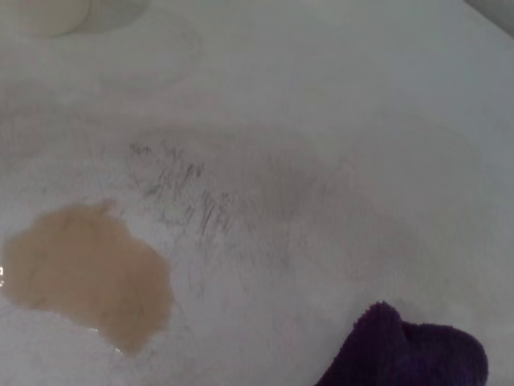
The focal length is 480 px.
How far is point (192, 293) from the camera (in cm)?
20.7
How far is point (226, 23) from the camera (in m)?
0.299
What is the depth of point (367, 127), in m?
0.270
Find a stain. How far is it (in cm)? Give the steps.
Pixel: (88, 277)
Edge pixels: (18, 232), (173, 302)
Span in the image = sqrt((173 - 18)**2 + (302 - 232)**2) = 170 px
True span ~ 7.5 cm
Distance from the camera = focal length * true span / span in the image = 480 * 7.5 / 170 = 21.2 cm
